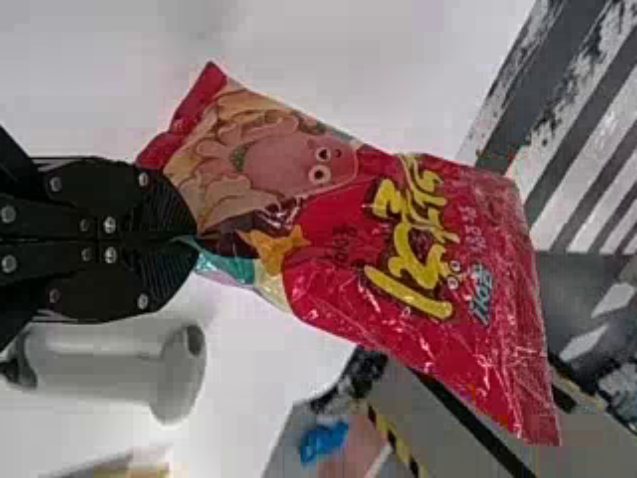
Would the point at [460, 140] be farther from the viewpoint than the point at [620, 154]? Answer yes or no. Answer: No.
Checking: how far is the point at [560, 186] from my camera right now in meters? Tell me briefly. Answer: About 2.72 m.
Range to the point at [120, 333] in meters? Tell me briefly. Answer: 0.40 m.
Tell me the distance between the camera and the point at [568, 174]. (Unit: meters) Tell me briefly. Answer: Looks like 2.69 m.
Range to the point at [54, 383] in meters? Tell me briefly. Answer: Close to 0.33 m.
Distance of the point at [538, 186] from the lens in meters? Answer in a sentence. Answer: Its depth is about 2.53 m.
